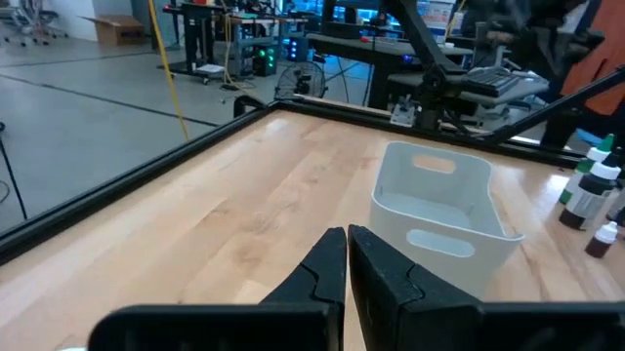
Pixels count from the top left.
**Left or right: where is the white cap seen at [606, 233] relative to the jaws?
1: right
2: left**
1

**In image space from the wrist cam, does the gripper go up or down toward the white cap seen at [606, 233]?
1: down
2: up**
1

**What forward distance along the approach axis separates the fingertips from the white cap seen at [606, 233]?
1: 73.8 cm
2: 128.1 cm
3: 42.6 cm
4: 24.5 cm**
4

